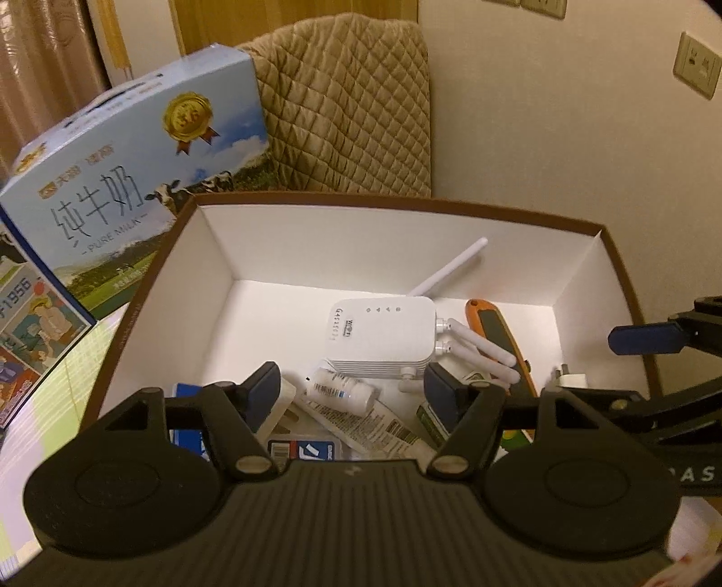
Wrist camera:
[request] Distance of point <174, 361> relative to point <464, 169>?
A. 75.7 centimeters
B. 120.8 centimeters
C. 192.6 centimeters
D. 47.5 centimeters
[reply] A
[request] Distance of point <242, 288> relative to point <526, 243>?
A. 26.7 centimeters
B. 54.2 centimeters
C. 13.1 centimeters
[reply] A
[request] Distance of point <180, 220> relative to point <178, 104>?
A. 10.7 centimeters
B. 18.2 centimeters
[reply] A
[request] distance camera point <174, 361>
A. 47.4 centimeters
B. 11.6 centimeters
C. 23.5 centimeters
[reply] C
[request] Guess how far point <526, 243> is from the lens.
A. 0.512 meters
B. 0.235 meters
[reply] B
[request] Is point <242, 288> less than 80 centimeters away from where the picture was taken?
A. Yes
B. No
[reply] A
